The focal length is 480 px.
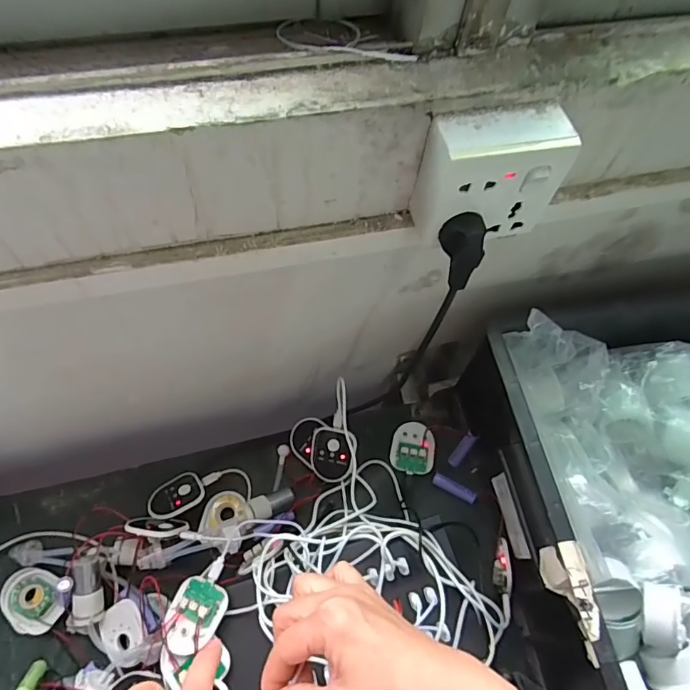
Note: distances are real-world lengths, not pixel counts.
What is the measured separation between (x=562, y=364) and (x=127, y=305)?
0.424 metres

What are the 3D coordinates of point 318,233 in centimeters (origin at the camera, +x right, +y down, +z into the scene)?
(-2.0, -8.3, 36.3)

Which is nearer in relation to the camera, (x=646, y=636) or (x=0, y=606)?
(x=646, y=636)

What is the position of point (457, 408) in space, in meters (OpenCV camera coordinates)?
(0.138, 0.079, 0.596)

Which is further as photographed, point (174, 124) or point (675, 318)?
point (675, 318)

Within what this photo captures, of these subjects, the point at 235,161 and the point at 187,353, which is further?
the point at 187,353

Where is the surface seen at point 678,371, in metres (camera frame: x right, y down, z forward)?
(0.352, 0.028, 0.512)

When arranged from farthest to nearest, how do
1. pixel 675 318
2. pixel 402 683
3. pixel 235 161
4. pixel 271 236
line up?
pixel 675 318 → pixel 271 236 → pixel 235 161 → pixel 402 683

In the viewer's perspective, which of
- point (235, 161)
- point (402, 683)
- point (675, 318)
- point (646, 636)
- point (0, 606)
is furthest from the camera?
point (675, 318)

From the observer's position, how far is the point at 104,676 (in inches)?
18.02

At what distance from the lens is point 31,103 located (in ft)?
0.873

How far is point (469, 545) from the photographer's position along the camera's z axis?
19.55 inches

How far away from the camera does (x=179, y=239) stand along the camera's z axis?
0.342 m

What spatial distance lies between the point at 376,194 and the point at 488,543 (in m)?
0.395

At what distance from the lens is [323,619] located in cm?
27.6

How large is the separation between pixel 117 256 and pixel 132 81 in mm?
114

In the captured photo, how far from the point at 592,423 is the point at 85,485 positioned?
555mm

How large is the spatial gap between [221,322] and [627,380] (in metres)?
0.424

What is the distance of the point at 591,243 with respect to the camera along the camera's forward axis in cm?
49.7

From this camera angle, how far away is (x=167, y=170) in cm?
28.9

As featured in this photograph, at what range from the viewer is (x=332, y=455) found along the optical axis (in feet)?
1.757

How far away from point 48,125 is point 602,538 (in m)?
0.521

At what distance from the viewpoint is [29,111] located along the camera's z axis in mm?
264
